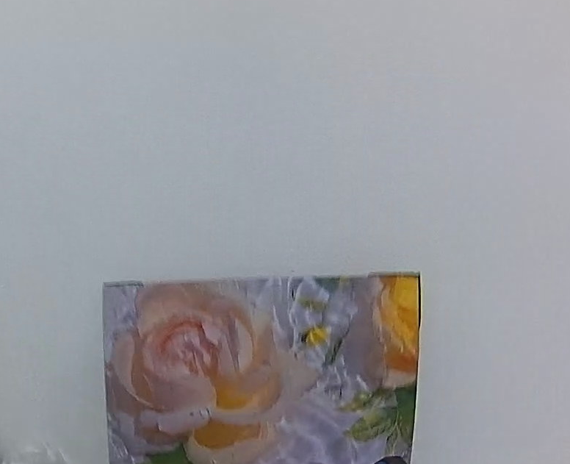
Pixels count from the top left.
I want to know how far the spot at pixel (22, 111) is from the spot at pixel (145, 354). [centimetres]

29.7 centimeters

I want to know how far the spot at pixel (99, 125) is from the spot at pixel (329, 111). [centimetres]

21.8 centimeters

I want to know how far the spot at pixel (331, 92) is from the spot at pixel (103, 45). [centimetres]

22.5 centimeters

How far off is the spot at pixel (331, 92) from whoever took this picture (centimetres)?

37.7 centimeters

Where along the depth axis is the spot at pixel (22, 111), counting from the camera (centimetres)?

42.3 centimeters

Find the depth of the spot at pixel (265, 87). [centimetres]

38.4 centimeters

